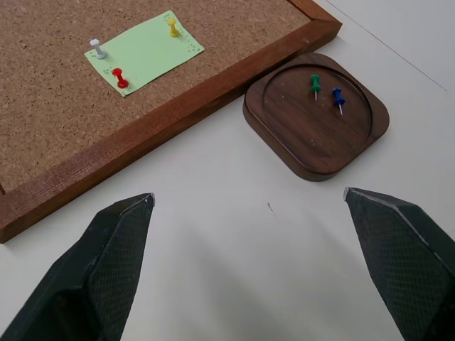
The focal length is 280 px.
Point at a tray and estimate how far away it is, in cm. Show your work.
Location: (317, 114)
Edge pixels: (275, 70), (355, 157)
Size in pixels = sqrt((355 - 275)^2 + (157 - 70)^2) = 118 px
Actual size: about 8.6 cm
Distance = focal length * actual size / size in pixels = 280 * 8.6 / 118 = 20.4 cm
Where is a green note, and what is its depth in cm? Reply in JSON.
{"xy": [144, 51], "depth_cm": 21.1}
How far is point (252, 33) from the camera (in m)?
0.226
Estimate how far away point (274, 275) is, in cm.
16.5
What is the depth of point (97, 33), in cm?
21.5
